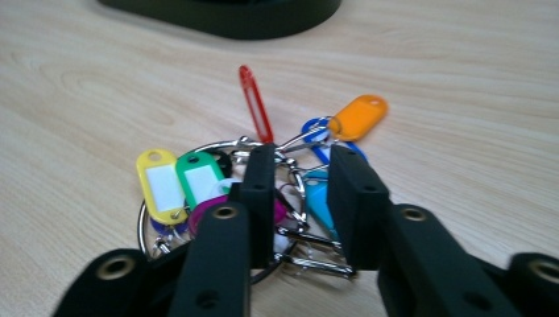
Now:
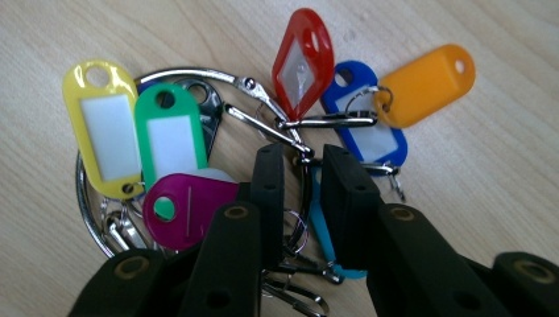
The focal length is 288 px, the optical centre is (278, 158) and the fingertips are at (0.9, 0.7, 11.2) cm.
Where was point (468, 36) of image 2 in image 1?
[371, 90]
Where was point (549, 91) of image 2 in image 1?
[439, 99]
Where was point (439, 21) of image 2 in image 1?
[350, 89]
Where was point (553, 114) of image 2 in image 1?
[451, 108]
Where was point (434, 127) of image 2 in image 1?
[379, 136]
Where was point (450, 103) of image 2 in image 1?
[381, 120]
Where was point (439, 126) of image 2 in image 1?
[382, 134]
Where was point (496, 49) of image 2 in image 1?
[393, 90]
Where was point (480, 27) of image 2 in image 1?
[376, 84]
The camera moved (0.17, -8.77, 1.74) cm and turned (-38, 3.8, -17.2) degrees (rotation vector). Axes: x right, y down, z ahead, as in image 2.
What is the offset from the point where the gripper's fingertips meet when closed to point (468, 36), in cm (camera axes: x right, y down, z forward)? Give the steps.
In image 1: (371, 90)
Lens distortion: small
With the camera's turn undone = (371, 90) rotated by (38, -3.8, 17.2) degrees = (448, -135)
Disparity in y = -135 - 36 = -171 px
Pixels from centre = -135 - 158 = -293 px
Depth = (focal length * move down - pixels from centre * move ahead) / disparity = (288 * (-8.77) - (-293) * 1.74) / (-171) = (-2525.76 - (-509.82)) / (-171) = -2015.94 / (-171) = 11.8 cm
Right of the camera ~ 7.9 cm
Down from the camera ~ -5.1 cm
From the fingertips = (right, down, depth) - fingertips = (7.9, -5.1, 11.8) - (0.9, 0.7, 11.2) = (7.0, -5.8, 0.6) cm
Between the fingers? no
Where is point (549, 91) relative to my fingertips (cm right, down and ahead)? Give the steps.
In image 1: (439, 99)
Lens distortion: small
With the camera's turn undone = (439, 99) rotated by (38, -3.8, 17.2) degrees = (519, -82)
Disparity in y = -82 - 91 = -173 px
Pixels from centre = -82 - 158 = -240 px
Depth = (focal length * move down - pixels from centre * move ahead) / disparity = (288 * (-8.77) - (-240) * 1.74) / (-173) = (-2525.76 - (-417.6)) / (-173) = -2108.16 / (-173) = 12.2 cm
Right of the camera = (x - centre x) * depth / focal length = (549 - 278) * 12.2 / 288 = 11.5 cm
Down from the camera = (y - centre y) * depth / focal length = (91 - 158) * 12.2 / 288 = -2.8 cm
From the fingertips = (right, down, depth) - fingertips = (11.5, -2.8, 12.2) - (0.9, 0.7, 11.2) = (10.6, -3.5, 1.0) cm
Between the fingers? no
